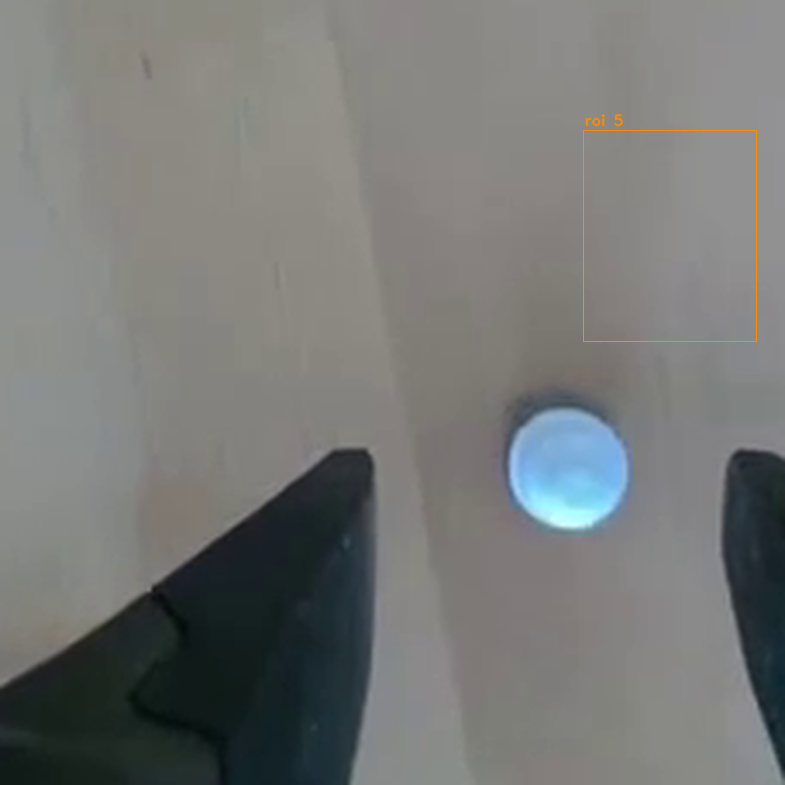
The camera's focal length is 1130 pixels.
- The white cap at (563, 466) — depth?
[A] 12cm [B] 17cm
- [B] 17cm
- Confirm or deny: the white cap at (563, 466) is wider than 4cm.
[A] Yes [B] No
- [B] No
